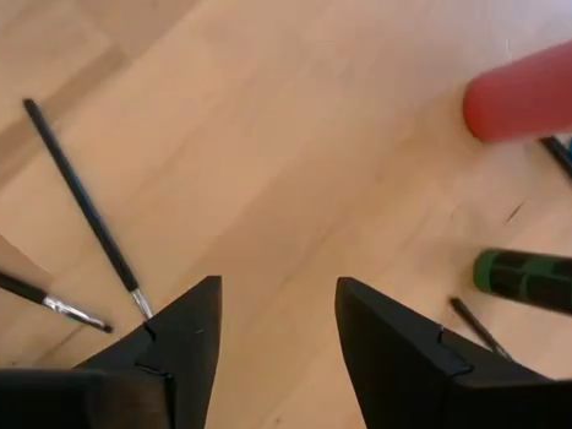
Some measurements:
Give the fingertip-relative position of the pink bottle at [560, 91], gripper frame.
(A) right by 15.5 centimeters, down by 5.1 centimeters, forward by 11.8 centimeters (B) left by 15.5 centimeters, up by 5.1 centimeters, forward by 11.8 centimeters (C) right by 15.5 centimeters, up by 5.1 centimeters, forward by 11.8 centimeters (D) left by 15.5 centimeters, down by 5.1 centimeters, forward by 11.8 centimeters
C
